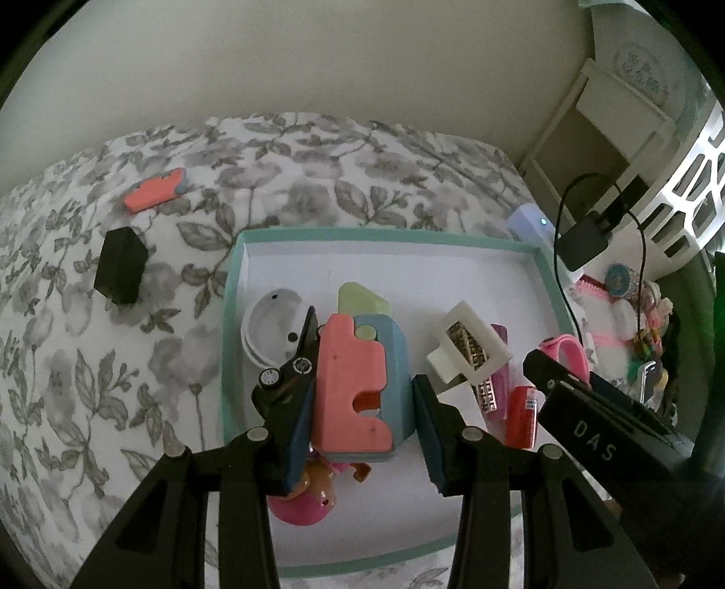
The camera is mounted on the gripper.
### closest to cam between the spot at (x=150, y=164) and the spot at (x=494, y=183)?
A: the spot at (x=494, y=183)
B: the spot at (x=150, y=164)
B

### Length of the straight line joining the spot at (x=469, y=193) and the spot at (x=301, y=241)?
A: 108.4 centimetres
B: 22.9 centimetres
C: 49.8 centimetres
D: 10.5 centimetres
B

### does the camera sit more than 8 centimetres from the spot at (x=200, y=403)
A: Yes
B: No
A

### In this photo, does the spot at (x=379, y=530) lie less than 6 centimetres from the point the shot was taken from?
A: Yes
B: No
B

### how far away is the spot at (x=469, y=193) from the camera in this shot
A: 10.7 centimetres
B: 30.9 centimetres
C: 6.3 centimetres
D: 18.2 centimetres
B

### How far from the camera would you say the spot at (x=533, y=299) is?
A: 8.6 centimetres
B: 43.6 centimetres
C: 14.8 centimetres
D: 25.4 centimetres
D

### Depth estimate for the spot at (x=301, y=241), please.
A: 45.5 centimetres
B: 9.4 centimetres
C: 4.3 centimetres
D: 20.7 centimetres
D

